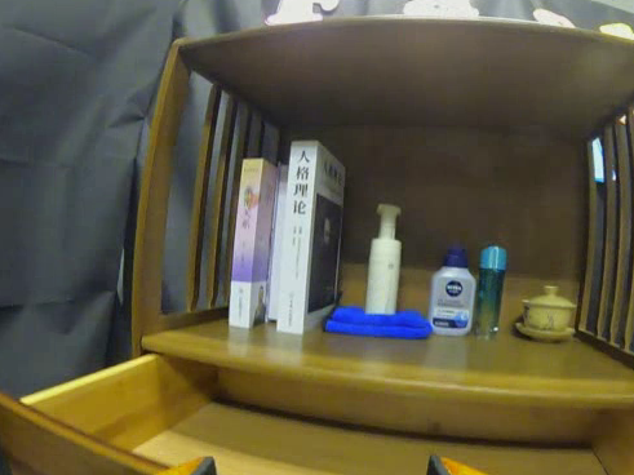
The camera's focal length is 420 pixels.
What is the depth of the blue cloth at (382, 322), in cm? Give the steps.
True size ≈ 12.9 cm
Edge pixels: (328, 319), (430, 325)
Size in the image = √((430 − 328)² + (325 − 319)²) = 102 px
Distance = focal length × true size ÷ size in the image = 420 × 12.9 ÷ 102 = 53.1 cm
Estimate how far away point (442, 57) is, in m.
0.39
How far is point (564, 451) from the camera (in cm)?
40.5
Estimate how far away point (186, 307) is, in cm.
50.1
